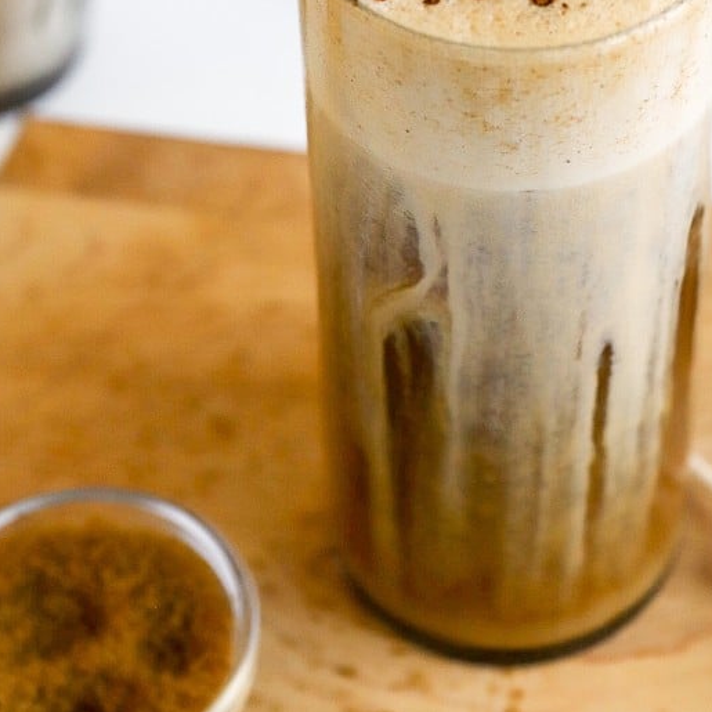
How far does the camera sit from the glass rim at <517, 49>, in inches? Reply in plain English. The glass rim at <517, 49> is at a depth of 16.3in.
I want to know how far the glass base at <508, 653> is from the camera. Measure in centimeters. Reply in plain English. The estimated depth of the glass base at <508, 653> from the camera is 51.6cm.
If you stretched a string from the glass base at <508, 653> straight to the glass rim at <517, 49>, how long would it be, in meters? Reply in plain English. Straight-line distance, the glass base at <508, 653> to the glass rim at <517, 49>: 0.144m.
